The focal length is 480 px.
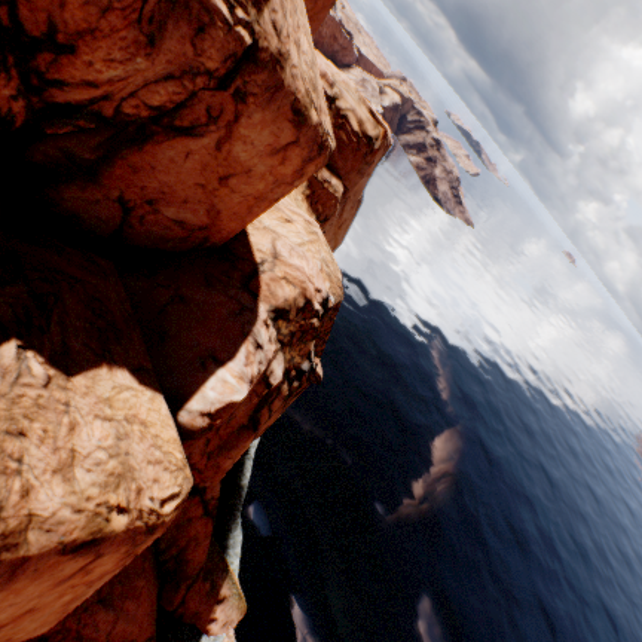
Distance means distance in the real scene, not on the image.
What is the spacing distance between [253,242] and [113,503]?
48.6 feet

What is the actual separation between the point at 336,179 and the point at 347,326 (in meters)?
24.0

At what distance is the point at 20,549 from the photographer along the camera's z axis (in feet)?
35.6

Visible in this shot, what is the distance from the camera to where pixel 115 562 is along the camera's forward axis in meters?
14.8

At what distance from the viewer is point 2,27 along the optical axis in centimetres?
1000

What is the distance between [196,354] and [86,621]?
1117cm

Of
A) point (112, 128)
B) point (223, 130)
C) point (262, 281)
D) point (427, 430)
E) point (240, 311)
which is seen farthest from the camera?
point (427, 430)

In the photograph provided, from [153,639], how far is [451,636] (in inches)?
1183

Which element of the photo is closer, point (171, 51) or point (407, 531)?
point (171, 51)

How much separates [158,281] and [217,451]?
8275mm

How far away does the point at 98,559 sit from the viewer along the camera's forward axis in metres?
13.7

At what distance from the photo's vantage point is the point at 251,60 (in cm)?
1506

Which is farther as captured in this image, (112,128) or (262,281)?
(262,281)

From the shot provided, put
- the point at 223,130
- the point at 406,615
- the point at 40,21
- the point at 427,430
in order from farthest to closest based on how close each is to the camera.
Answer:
the point at 427,430 > the point at 406,615 > the point at 223,130 > the point at 40,21

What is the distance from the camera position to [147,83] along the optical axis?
507 inches

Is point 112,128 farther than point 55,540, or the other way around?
point 112,128

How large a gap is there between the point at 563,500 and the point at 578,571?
1291 centimetres

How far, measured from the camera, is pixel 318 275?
86.9ft

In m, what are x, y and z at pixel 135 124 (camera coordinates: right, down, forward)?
(-6.01, -6.38, 15.10)

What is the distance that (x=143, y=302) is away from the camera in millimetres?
19523

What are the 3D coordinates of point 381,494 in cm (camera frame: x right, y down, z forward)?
(571, 1661, 4624)

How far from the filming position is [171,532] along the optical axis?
2385cm

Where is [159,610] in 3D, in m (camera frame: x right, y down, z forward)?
(-8.34, 14.87, 24.49)
